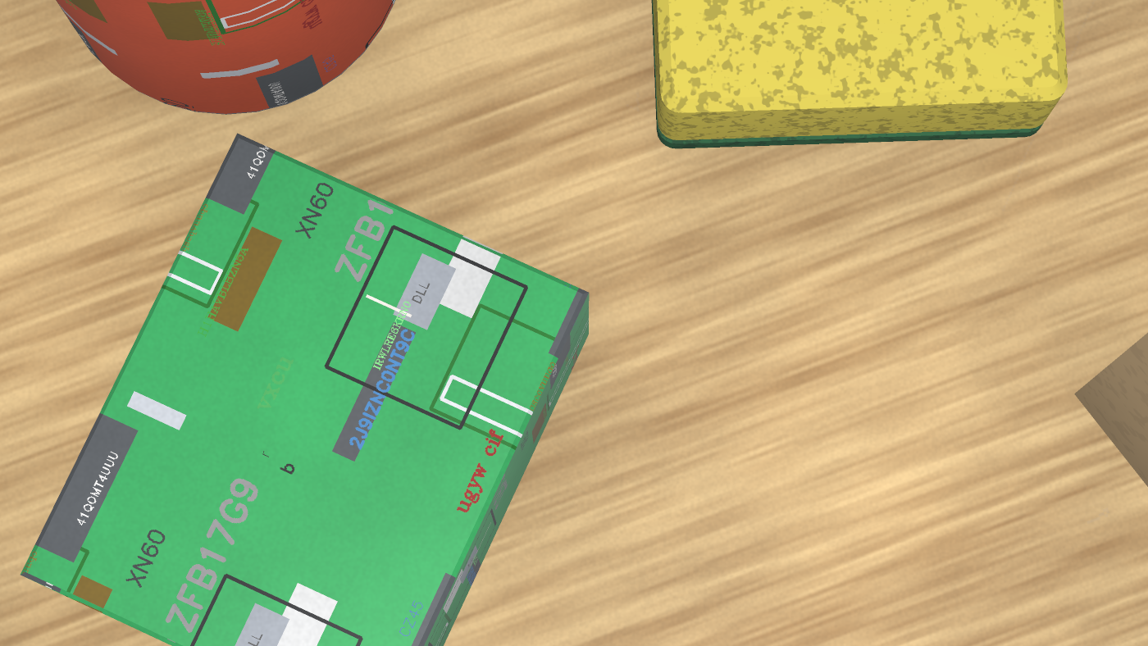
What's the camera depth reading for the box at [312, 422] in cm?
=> 48.3
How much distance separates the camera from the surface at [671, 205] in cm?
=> 53.6
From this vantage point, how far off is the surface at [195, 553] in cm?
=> 47.9
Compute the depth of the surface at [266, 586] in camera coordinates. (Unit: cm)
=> 47.8
